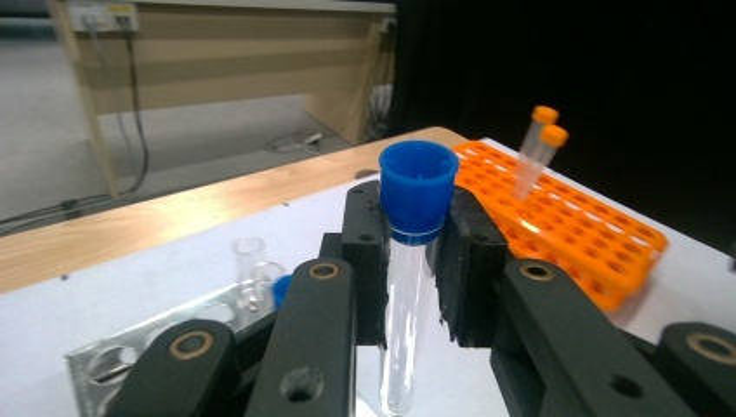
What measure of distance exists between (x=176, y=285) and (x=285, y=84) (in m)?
1.469

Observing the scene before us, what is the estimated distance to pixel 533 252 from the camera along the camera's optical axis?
372mm

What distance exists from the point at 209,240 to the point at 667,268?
0.486 meters

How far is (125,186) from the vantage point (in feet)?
4.938

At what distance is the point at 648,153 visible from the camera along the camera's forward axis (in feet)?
3.072

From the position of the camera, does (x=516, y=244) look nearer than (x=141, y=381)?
No

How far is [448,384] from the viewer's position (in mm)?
267

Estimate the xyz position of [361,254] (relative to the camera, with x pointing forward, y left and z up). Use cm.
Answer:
(7.9, 0.1, -1.0)

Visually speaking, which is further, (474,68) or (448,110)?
(448,110)

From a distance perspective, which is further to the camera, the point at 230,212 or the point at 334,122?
the point at 334,122

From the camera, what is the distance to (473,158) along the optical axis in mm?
462

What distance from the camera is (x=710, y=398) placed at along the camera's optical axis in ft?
0.167

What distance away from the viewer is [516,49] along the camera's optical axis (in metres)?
1.167

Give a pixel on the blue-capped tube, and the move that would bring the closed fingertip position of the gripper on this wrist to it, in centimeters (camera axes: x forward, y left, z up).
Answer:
[415, 252], offset (-1.4, -0.3, -0.9)

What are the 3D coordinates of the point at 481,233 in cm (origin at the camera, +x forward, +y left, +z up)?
(8.2, -2.5, -0.5)

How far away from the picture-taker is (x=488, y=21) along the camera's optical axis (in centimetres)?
121.1

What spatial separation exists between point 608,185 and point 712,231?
24.6 cm

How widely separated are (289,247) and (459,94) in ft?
4.023
